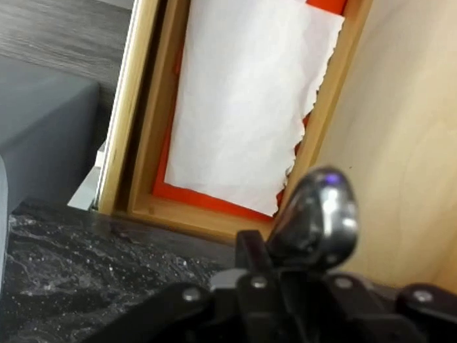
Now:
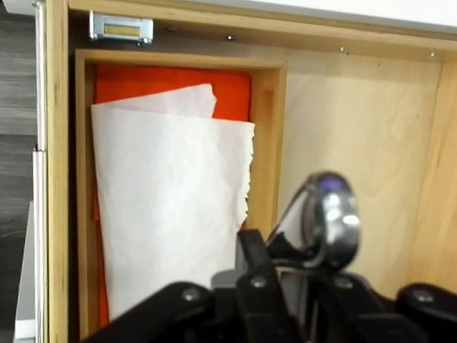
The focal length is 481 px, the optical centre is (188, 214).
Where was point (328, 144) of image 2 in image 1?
[418, 65]
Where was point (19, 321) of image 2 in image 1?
[100, 153]
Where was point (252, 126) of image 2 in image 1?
[342, 20]
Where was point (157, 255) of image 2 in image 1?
[220, 120]
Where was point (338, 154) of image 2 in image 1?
[427, 77]
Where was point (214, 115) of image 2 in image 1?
[308, 1]
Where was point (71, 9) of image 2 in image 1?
out of view
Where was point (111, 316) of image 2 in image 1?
[169, 163]
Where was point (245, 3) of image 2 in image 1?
out of view
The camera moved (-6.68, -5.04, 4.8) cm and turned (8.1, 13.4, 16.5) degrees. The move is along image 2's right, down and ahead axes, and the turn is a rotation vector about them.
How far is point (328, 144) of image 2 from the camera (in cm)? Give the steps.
Match in image 1: (418, 65)
Lens distortion: small
With the camera's turn undone = (418, 65) rotated by (-8.1, -13.4, -16.5) degrees = (251, 106)
Parallax in x = 251 - 328 = -77 px
Pixels from centre = 251 - 188 = 63 px
Depth = (focal length · move right - pixels from centre · move ahead) / parallax = (481 · (-6.68) - 63 · 4.8) / (-77) = (-3213.08 - 302.4) / (-77) = -3515.48 / (-77) = 45.7 cm
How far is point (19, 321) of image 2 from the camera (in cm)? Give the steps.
Match in image 1: (100, 153)
Lens distortion: small
With the camera's turn undone = (100, 153) rotated by (-8.1, -13.4, -16.5) degrees = (-27, 265)
Parallax in y = 265 - 321 = -56 px
Pixels from centre = 265 - 214 = 51 px
Depth = (focal length · move down - pixels from centre · move ahead) / parallax = (481 · (-5.04) - 51 · 4.8) / (-56) = (-2424.24 - 244.8) / (-56) = -2669.04 / (-56) = 47.7 cm
